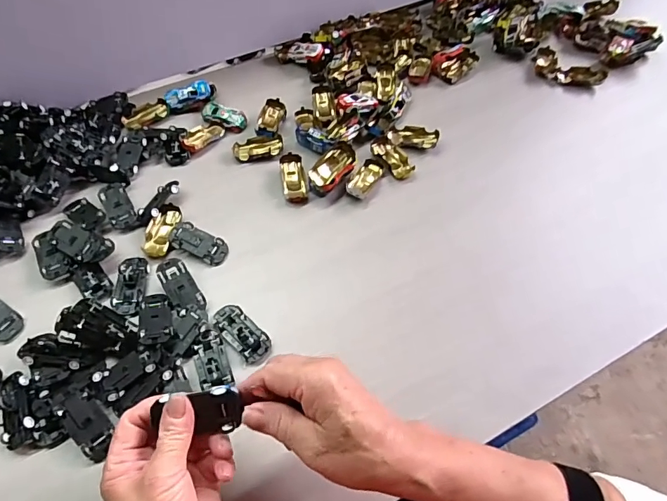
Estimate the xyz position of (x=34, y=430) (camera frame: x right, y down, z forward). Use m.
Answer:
(-0.251, 0.151, 0.348)

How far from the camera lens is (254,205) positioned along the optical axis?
0.505m

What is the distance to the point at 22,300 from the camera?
1.370 feet

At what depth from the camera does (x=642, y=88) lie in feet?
2.146

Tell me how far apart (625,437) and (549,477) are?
1.057 meters

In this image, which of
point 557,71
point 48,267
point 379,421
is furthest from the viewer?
point 557,71

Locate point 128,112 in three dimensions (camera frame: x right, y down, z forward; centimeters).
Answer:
(-27.7, -18.7, 57.2)

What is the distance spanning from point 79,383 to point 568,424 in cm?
110.8

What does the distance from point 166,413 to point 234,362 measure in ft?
0.389

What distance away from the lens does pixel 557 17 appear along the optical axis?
0.738 m

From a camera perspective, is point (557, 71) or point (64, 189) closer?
point (64, 189)

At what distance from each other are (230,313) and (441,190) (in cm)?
28.6

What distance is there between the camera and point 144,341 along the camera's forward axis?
1.272 feet

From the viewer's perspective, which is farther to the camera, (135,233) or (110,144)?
(110,144)

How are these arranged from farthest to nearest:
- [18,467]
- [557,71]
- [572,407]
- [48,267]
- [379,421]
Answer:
[572,407] → [557,71] → [48,267] → [18,467] → [379,421]

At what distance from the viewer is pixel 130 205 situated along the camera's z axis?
0.485m

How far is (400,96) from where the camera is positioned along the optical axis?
1.965 feet

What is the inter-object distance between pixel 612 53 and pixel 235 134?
0.544 metres

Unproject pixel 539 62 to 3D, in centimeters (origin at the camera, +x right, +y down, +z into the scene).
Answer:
(29.5, -27.2, 66.9)

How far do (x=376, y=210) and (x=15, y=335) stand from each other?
39.8 cm

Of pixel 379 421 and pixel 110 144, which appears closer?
pixel 379 421

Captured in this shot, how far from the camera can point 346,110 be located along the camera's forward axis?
567 millimetres

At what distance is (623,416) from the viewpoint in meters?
1.148
